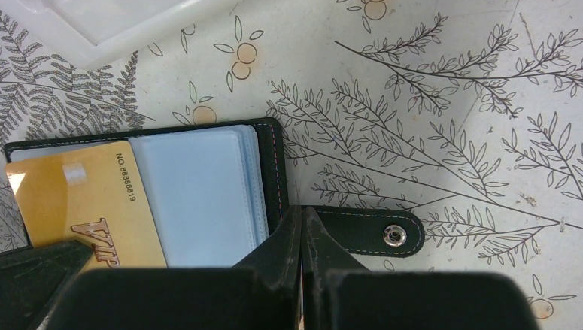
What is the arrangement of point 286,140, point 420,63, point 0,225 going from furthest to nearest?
point 0,225, point 286,140, point 420,63

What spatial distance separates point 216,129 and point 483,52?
115 millimetres

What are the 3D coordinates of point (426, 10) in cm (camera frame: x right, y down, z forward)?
(5.3, -6.0, 12.6)

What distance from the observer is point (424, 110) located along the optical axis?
131 mm

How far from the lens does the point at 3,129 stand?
19.7 cm

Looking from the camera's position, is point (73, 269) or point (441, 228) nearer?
point (441, 228)

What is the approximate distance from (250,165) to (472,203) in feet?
0.32

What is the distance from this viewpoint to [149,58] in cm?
16.3

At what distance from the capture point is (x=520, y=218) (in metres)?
0.13

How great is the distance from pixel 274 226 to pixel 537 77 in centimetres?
12.2

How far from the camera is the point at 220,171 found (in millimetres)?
148

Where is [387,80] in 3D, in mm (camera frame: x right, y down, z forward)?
(40, -35, 134)

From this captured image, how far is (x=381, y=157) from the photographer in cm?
13.9

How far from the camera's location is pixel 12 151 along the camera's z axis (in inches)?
7.64

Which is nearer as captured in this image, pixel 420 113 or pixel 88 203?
pixel 420 113

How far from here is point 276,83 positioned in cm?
14.7

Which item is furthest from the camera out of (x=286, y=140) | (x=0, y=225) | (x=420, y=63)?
(x=0, y=225)

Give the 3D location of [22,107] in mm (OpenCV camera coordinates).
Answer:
(-153, -32, 190)

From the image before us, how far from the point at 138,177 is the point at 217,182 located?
0.137 feet

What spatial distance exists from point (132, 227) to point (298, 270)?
0.376ft

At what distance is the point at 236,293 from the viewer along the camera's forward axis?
1.27 inches

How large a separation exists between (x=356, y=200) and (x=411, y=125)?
0.04 m

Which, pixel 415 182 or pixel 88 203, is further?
pixel 88 203
